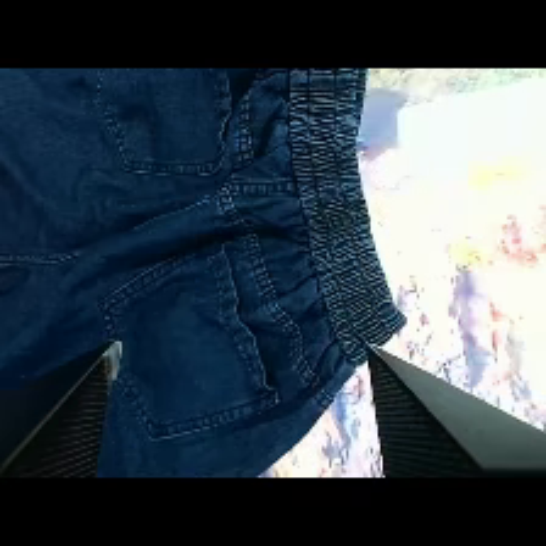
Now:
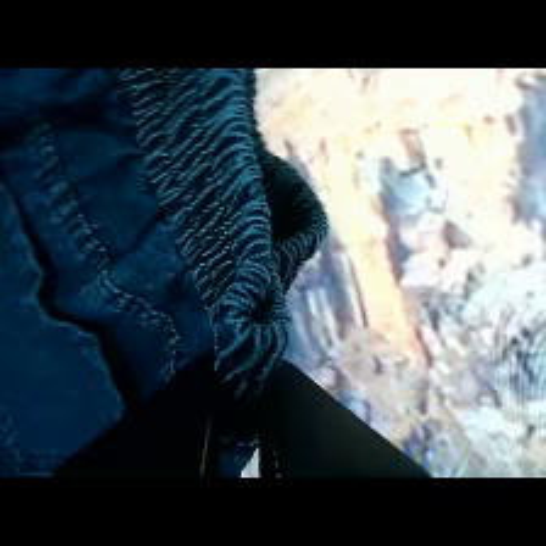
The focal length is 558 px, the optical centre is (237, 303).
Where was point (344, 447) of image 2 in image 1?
on the gripper
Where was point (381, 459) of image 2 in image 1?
on the gripper
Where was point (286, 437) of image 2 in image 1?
on the gripper
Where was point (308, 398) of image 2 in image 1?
on the gripper
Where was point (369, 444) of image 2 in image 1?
on the gripper
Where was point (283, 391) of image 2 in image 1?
on the gripper
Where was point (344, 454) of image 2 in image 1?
on the gripper
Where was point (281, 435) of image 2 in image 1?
on the gripper
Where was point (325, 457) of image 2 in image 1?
on the gripper
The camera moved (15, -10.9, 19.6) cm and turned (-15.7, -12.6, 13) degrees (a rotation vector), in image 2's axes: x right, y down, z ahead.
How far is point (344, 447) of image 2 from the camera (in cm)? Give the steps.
Same point in image 1: it moves with the camera, so can't triangulate
Depth ≈ 10.2 cm
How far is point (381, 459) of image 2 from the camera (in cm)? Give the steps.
Same point in image 1: it moves with the camera, so can't triangulate
Depth ≈ 9.9 cm
